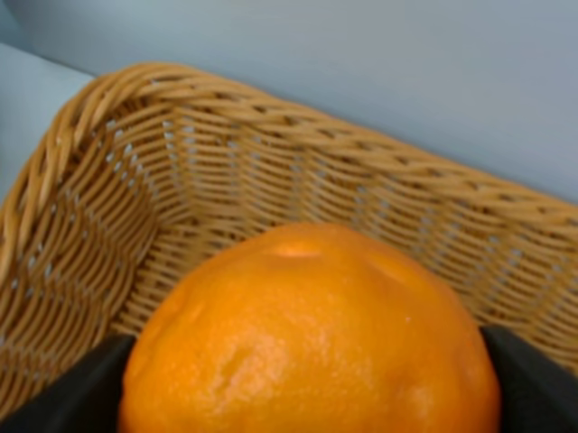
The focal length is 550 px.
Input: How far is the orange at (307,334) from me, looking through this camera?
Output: About 9.0 cm from the camera.
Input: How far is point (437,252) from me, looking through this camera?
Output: About 26.7 cm from the camera.
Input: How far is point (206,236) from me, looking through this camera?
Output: About 29.0 cm from the camera.
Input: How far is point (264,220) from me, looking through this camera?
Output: About 28.2 cm from the camera.
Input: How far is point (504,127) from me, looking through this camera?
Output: About 24.5 cm from the camera.
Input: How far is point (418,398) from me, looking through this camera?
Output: About 9.2 cm from the camera.
